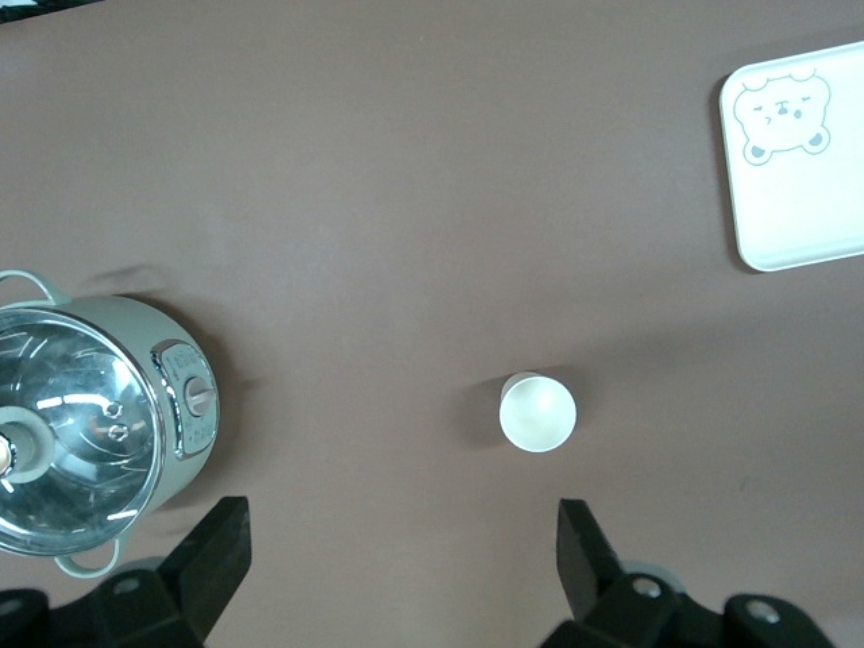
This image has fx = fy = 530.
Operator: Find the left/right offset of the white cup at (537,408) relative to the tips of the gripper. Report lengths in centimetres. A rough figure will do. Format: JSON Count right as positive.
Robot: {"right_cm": 11}
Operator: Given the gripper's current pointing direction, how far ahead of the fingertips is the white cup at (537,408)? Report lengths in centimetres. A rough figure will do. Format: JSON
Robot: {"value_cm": 36}
